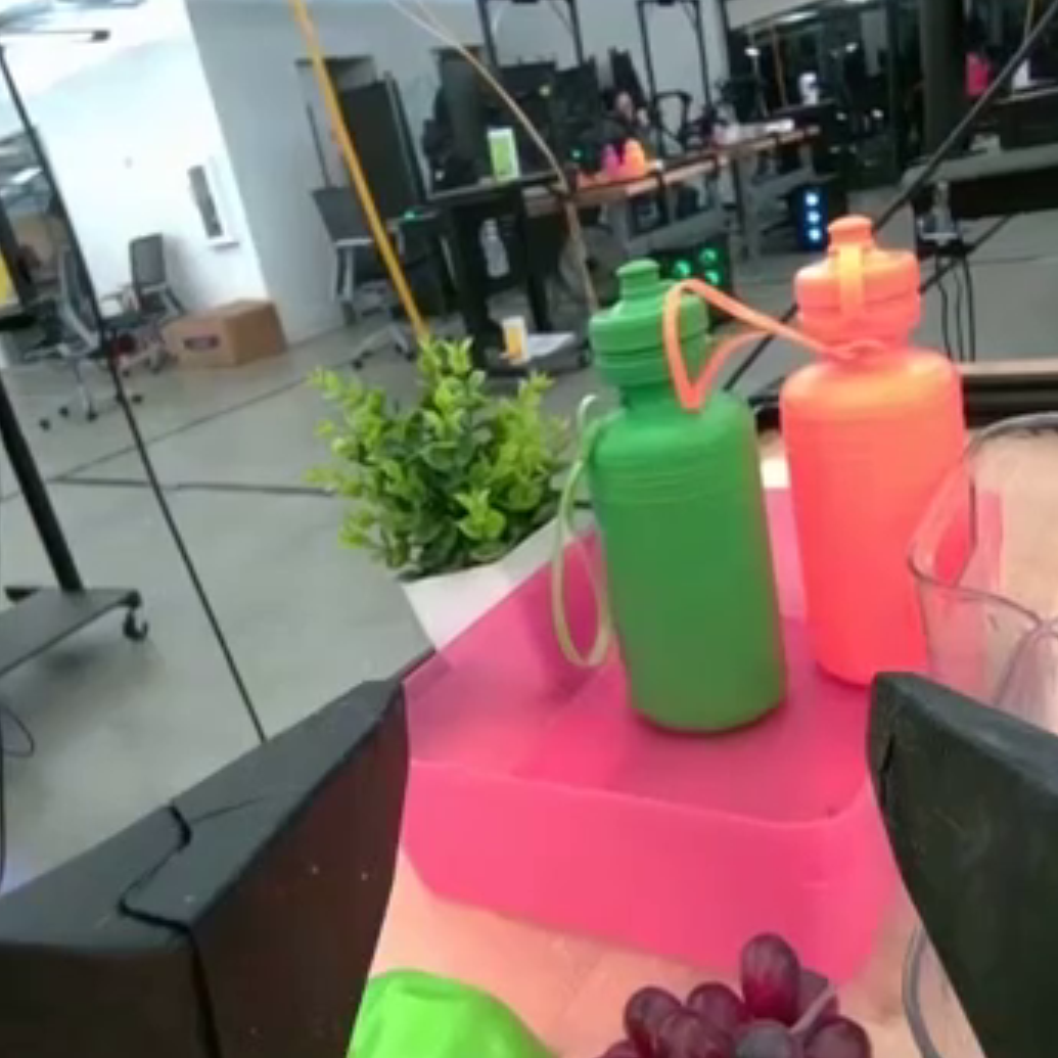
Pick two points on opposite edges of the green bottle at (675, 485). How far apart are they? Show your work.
Actual size: about 19.7 cm
Edges: (647, 263), (706, 732)
Size in the image = sqrt((706 - 647)^2 + (732 - 263)^2) = 473 px
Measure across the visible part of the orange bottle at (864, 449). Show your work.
Actual size: about 6.9 cm
Edges: (788, 457), (965, 439)
Size in the image = sqrt((965 - 788)^2 + (457 - 439)^2) = 178 px
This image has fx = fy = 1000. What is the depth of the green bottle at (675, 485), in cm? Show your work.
Distance = focal length * actual size / size in the image = 1000 * 19.7 / 473 = 41.6 cm
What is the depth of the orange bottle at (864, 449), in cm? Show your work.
Distance = focal length * actual size / size in the image = 1000 * 6.9 / 178 = 38.8 cm
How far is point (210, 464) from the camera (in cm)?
438.9
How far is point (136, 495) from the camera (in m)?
4.274
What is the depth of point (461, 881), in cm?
36.3
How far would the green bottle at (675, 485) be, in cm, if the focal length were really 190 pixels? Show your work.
Distance = focal length * actual size / size in the image = 190 * 19.7 / 473 = 7.9 cm
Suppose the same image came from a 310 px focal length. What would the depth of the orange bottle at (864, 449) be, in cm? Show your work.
Distance = focal length * actual size / size in the image = 310 * 6.9 / 178 = 12.0 cm
